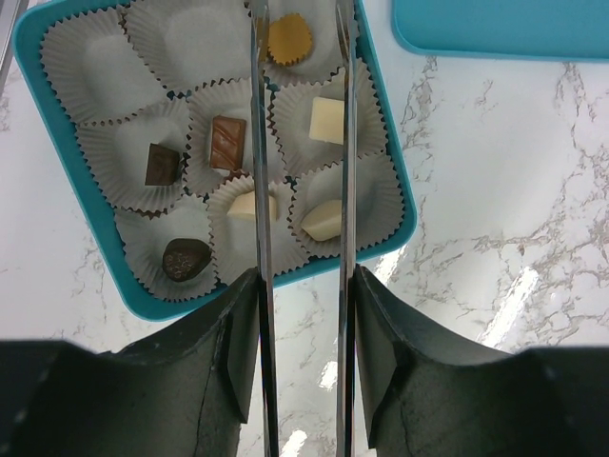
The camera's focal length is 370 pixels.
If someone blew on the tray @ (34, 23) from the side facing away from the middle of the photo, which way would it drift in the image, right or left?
right
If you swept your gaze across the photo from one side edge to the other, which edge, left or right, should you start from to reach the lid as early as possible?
right
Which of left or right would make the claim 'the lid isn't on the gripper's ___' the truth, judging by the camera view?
left
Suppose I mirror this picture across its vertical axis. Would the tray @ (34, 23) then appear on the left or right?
right
